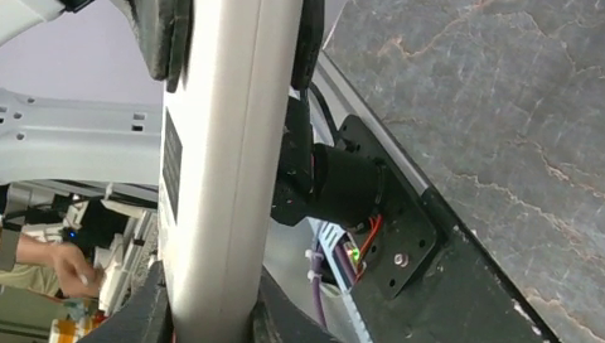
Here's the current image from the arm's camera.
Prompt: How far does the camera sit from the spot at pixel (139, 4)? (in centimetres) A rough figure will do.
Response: 11 cm

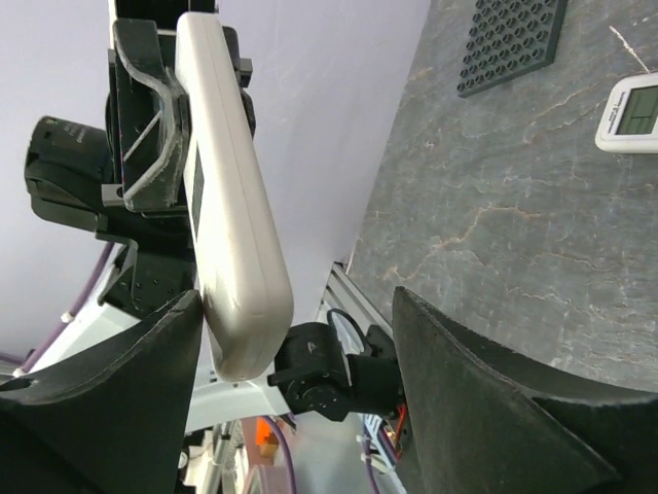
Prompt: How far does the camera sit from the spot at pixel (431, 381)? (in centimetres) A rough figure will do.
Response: 11 cm

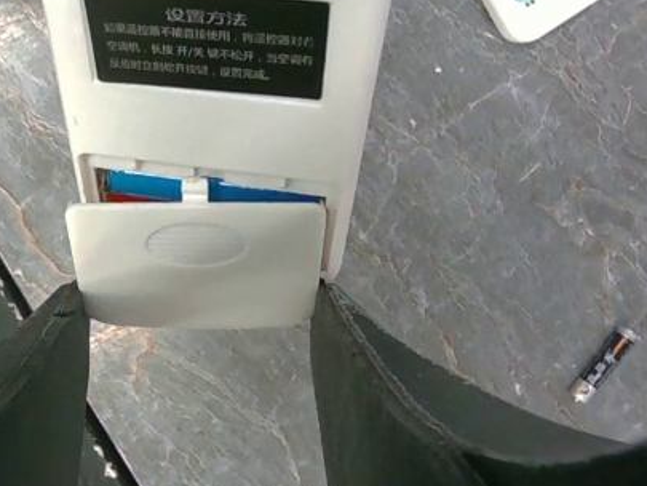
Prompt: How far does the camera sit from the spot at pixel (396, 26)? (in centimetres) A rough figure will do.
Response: 32 cm

